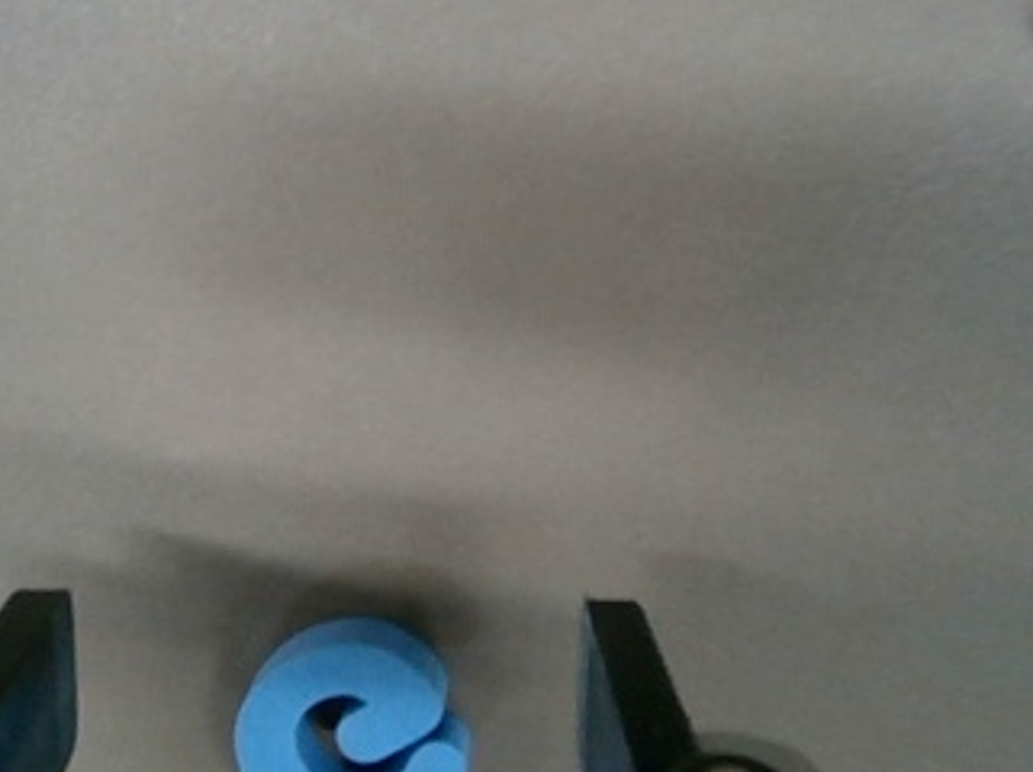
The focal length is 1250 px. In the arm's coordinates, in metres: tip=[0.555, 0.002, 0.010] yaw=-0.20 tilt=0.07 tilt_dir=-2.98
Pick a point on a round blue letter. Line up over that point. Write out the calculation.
Round blue letter: at (352, 738)
Going straight down, the gripper lands at: (332, 657)
Gap right in the image ≈ 0.003 m
Gap up in the image ≈ -0.013 m
Image right, in the arm's axes = (cos(yaw), sin(yaw)) = (cos(-0.20), sin(-0.20)) = (0.980, -0.199)
Image up, in the arm's axes = (-sin(yaw), cos(yaw)) = (0.199, 0.980)
Move = gap right * image right + gap up * image up = 0.003 * (0.980, -0.199) + (-0.013) * (0.199, 0.980) = (0.000, -0.013) m
New position = tip + move = (0.555, 0.002) + (0.000, -0.013) = (0.555, -0.011) m
Distance to move = sqrt(0.000^2 + (-0.013)^2) = 0.013 m
Lined up before the move (within 0.02 m)? 0.013 < 0.02, so yes
